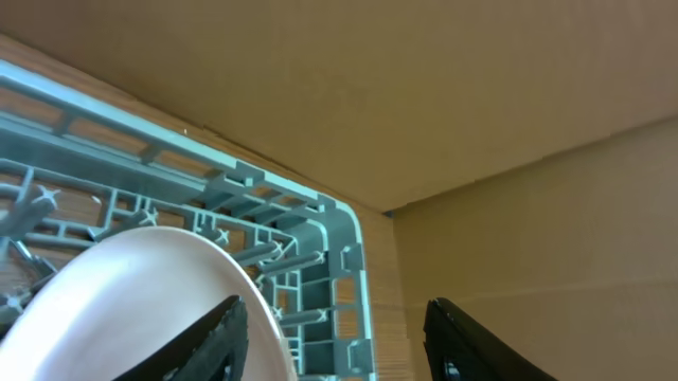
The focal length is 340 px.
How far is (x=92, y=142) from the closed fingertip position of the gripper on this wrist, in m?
0.217

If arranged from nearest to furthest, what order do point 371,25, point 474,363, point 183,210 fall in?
point 474,363 < point 371,25 < point 183,210

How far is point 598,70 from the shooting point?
348 millimetres

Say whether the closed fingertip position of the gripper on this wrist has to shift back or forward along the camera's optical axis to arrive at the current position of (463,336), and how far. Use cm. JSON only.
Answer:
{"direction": "back", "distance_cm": 2.5}

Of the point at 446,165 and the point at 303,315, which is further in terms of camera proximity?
the point at 446,165

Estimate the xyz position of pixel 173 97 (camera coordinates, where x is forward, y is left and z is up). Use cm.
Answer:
(33.6, 16.0, 8.9)

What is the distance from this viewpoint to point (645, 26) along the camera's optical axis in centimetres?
30.5

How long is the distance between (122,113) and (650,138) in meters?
0.632

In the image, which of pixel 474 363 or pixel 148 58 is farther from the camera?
pixel 148 58

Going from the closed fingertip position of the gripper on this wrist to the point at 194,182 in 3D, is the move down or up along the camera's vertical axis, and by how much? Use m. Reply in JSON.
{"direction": "up", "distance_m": 0.040}

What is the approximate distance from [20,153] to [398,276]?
0.563 metres

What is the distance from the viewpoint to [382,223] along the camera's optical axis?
2.158 ft

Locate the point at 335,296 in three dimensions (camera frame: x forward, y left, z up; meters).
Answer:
(0.369, 0.001, -0.116)

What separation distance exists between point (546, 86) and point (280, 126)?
0.291m

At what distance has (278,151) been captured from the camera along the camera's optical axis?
17.08 inches

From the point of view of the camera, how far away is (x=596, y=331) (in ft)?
1.497

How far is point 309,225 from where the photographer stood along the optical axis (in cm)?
39.3

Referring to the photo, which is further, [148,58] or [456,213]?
[456,213]

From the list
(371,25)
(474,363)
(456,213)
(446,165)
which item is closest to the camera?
(474,363)

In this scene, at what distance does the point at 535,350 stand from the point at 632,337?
11.6 centimetres

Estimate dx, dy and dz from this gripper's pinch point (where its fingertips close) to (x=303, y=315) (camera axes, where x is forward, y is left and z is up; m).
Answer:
(0.231, 0.030, -0.086)

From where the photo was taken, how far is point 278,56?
30.1 centimetres

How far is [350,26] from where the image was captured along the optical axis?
279mm

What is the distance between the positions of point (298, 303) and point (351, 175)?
20.0 cm

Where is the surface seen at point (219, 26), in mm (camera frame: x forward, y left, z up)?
(271, 92, 128)

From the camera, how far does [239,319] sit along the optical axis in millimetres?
89

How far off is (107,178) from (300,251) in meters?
0.214
